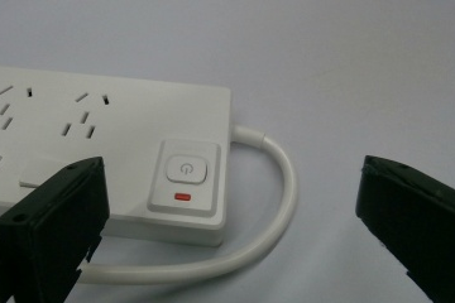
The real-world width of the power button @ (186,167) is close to 18 mm.
